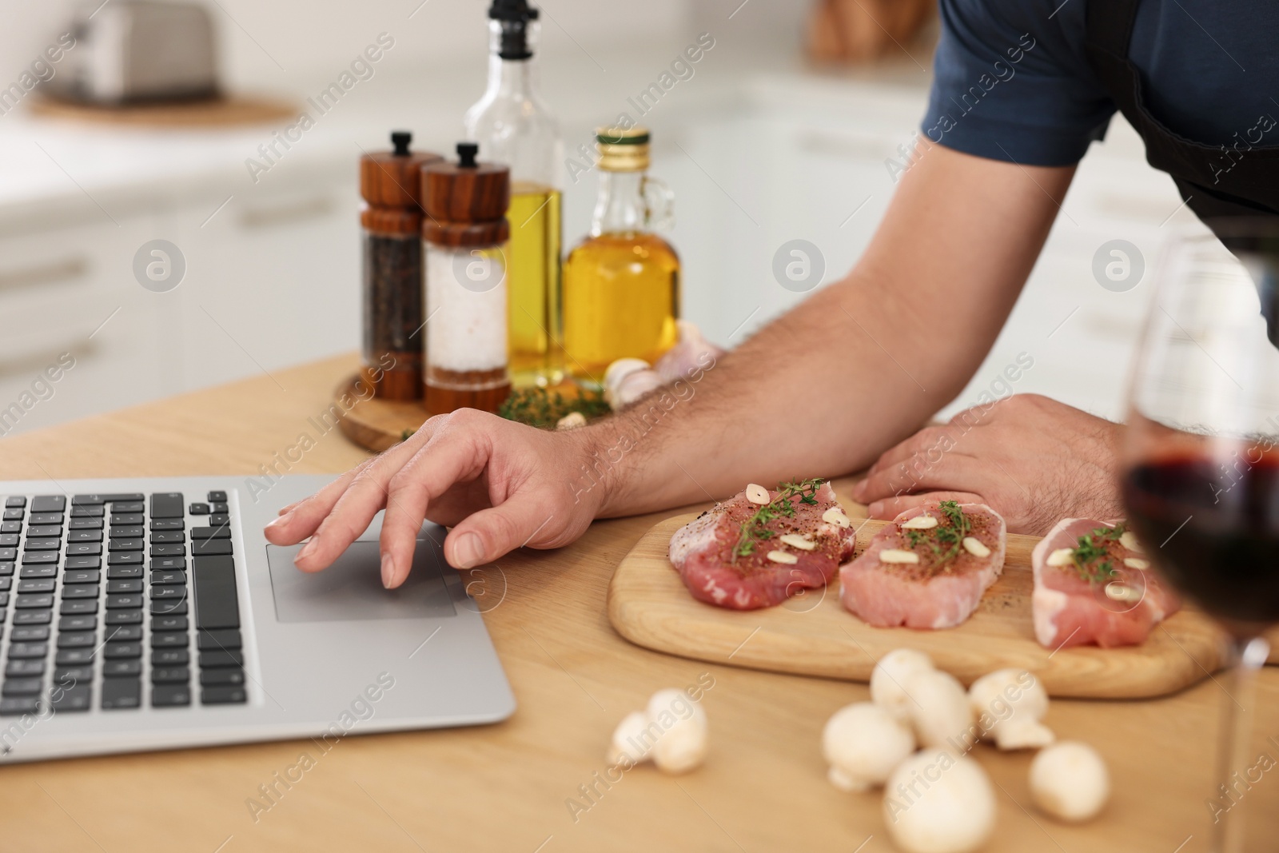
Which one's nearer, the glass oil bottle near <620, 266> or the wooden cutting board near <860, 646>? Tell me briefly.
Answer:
The wooden cutting board, by the look of it.
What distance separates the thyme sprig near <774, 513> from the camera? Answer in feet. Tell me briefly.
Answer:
Depth: 3.6 feet.
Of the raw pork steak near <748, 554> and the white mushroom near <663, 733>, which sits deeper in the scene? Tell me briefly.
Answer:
The more distant is the raw pork steak.
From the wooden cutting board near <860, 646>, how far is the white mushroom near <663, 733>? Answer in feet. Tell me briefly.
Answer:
They're about 0.4 feet apart.
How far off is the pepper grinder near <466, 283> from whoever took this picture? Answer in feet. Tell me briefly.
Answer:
Depth: 4.3 feet.
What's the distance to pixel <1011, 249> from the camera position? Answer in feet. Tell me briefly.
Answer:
I'd estimate 4.5 feet.
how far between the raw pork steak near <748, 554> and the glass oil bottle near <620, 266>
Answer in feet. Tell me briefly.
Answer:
Looks like 1.3 feet.
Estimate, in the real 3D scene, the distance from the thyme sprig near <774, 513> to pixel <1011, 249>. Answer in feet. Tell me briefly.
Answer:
I'd say 1.2 feet.
